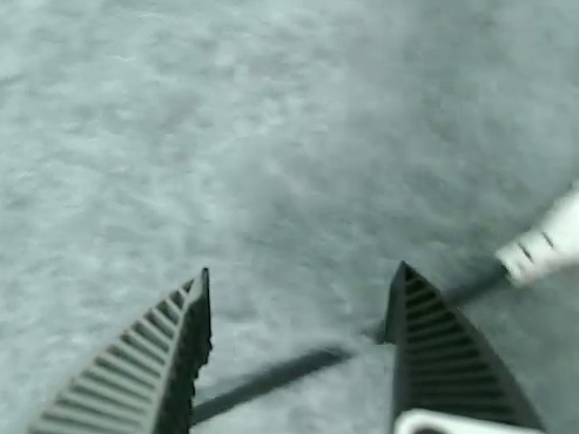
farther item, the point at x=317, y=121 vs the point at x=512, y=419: The point at x=317, y=121
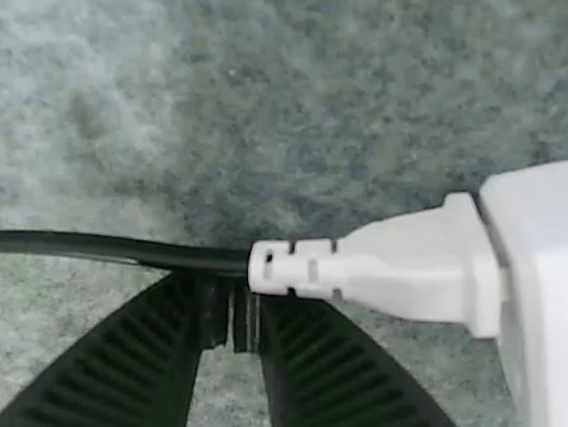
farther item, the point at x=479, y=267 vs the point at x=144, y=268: The point at x=144, y=268
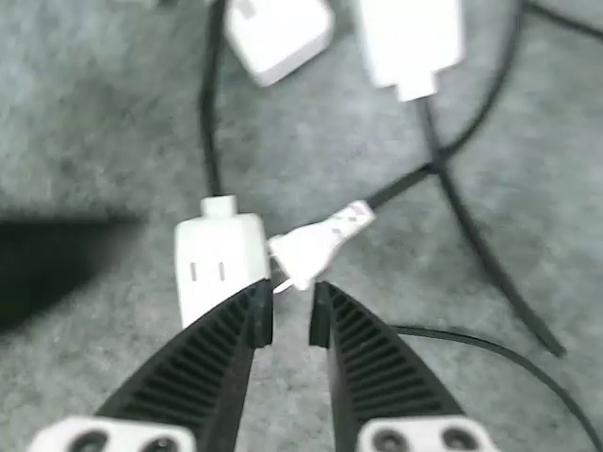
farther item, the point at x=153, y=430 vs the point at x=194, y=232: The point at x=194, y=232
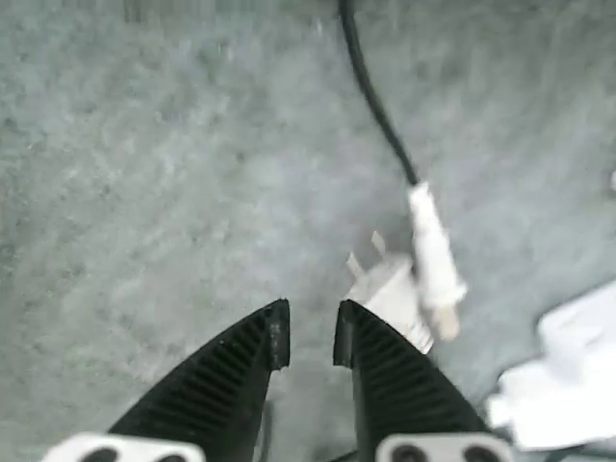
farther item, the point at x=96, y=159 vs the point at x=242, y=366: The point at x=96, y=159
